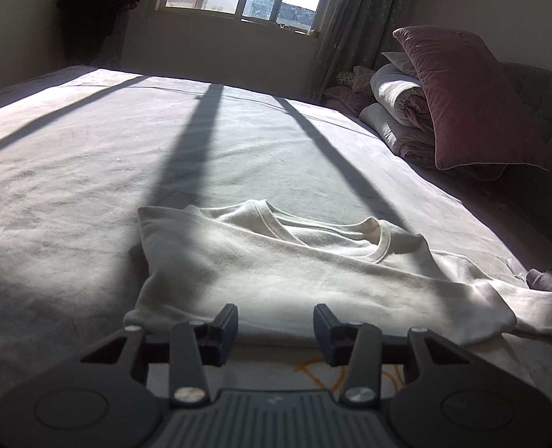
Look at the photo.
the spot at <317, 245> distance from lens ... 0.288 meters
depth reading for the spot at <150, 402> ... 0.051 meters
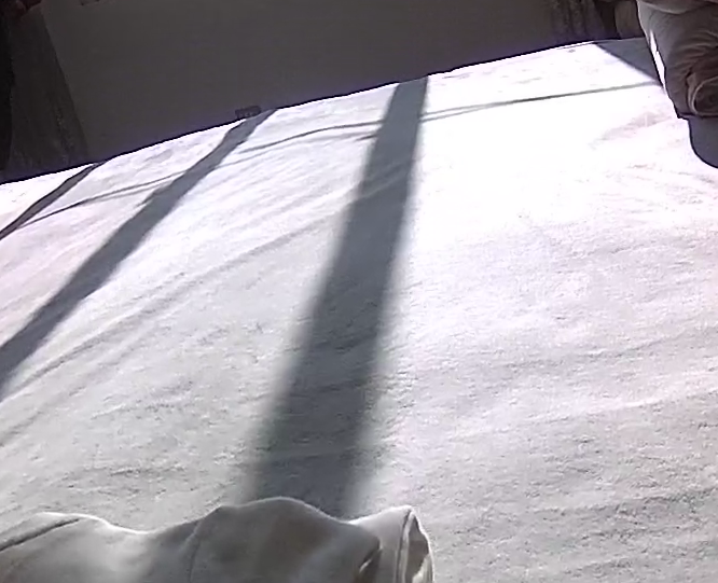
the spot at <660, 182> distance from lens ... 0.572 meters
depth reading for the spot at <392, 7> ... 2.335 meters
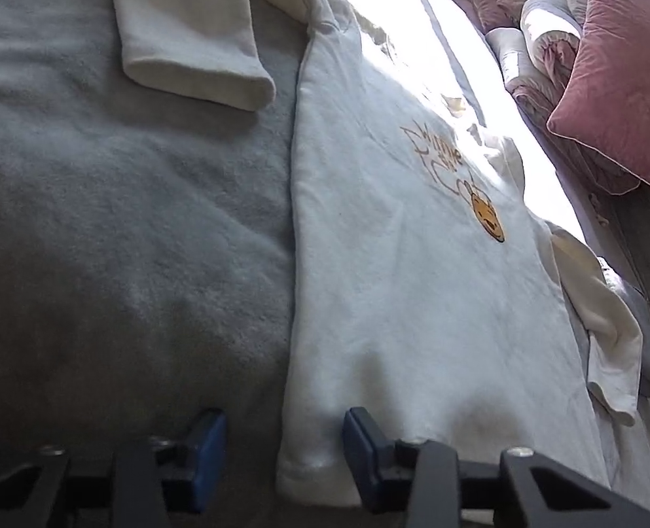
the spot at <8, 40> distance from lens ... 0.149 meters
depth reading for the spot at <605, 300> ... 0.524 meters
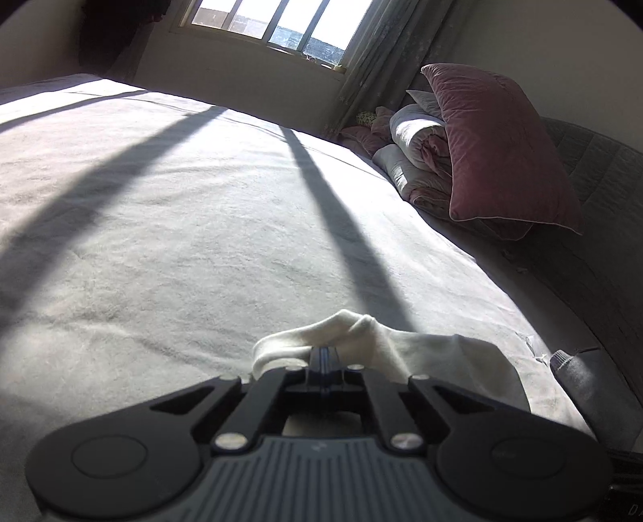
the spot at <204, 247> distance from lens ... 0.223 meters
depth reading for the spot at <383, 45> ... 1.625 meters
